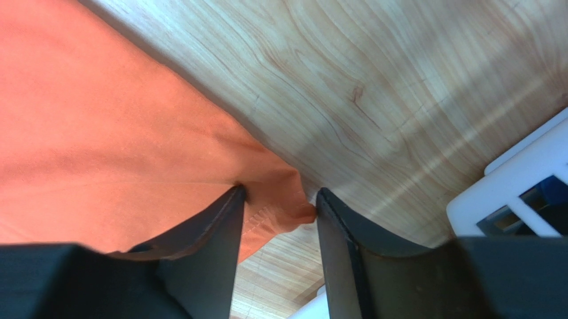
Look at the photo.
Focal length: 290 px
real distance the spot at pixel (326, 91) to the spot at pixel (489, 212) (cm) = 8.9
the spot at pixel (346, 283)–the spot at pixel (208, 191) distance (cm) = 9.2
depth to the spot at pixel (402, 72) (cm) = 12.2
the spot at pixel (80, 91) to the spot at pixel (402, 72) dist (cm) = 13.5
